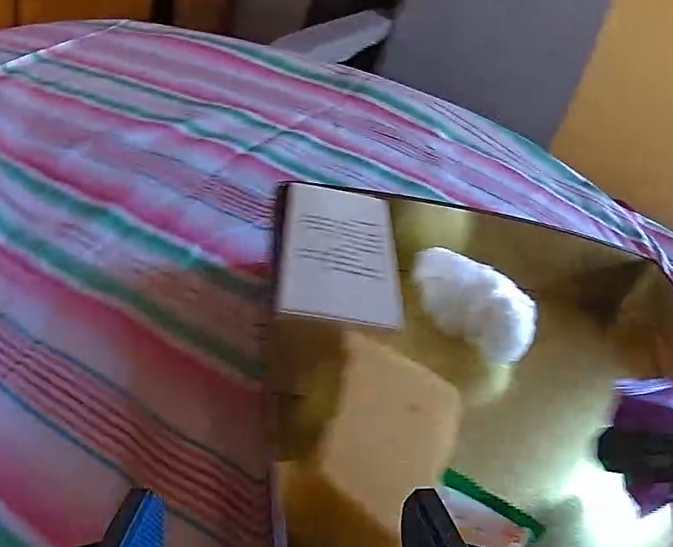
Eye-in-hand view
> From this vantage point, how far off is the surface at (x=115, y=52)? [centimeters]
52.2 cm
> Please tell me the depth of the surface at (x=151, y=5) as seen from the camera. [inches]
40.3 in
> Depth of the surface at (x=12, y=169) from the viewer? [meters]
0.322 m
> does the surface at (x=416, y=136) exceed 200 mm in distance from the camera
yes
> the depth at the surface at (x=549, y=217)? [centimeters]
44.2 cm
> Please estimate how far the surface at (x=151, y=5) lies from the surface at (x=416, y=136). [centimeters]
85.9 cm
